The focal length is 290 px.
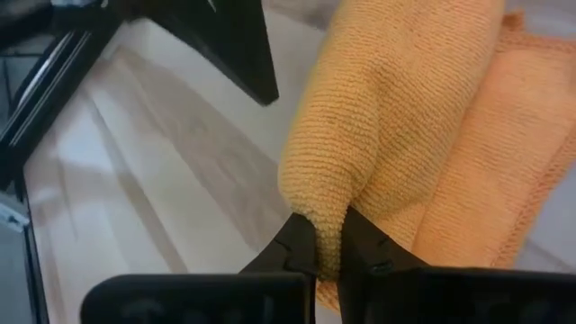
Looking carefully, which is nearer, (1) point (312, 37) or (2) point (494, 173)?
(2) point (494, 173)

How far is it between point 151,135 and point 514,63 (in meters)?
0.259

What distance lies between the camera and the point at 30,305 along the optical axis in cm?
27.1

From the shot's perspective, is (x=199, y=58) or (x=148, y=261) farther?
(x=199, y=58)

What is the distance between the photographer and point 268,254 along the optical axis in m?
0.067

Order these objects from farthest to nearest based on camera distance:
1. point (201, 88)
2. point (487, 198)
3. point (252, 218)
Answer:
point (201, 88) → point (252, 218) → point (487, 198)

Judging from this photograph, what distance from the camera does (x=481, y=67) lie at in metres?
0.111

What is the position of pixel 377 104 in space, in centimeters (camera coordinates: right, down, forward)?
(3.2, -2.1, 10.3)

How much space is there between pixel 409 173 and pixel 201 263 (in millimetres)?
141

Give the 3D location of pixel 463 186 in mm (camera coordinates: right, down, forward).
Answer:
(74, 10, 122)

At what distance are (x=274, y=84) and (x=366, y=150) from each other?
0.062 m

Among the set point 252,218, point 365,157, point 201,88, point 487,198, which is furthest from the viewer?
point 201,88

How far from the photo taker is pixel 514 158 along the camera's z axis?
0.389ft

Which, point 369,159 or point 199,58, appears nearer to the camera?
point 369,159

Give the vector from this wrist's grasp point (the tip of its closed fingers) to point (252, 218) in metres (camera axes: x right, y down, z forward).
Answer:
(-0.031, 0.014, 0.068)

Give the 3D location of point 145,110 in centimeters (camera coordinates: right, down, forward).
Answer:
(-13.5, -5.1, 27.8)

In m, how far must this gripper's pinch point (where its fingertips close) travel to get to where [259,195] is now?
0.076

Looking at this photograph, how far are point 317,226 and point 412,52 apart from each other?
0.240 ft

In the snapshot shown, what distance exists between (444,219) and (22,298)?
1.232 ft

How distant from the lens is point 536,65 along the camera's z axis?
5.00 inches

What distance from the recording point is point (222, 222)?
7.41 inches

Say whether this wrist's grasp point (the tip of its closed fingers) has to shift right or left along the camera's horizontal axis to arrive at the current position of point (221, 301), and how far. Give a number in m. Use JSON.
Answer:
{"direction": "left", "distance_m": 0.019}

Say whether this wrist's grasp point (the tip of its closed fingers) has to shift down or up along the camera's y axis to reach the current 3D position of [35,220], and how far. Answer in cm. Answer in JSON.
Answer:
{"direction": "down", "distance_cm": 4.5}

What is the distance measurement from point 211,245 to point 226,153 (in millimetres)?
63

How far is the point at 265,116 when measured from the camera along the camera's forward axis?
0.198 meters

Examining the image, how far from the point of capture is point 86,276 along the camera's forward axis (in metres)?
0.243

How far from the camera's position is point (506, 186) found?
0.384ft
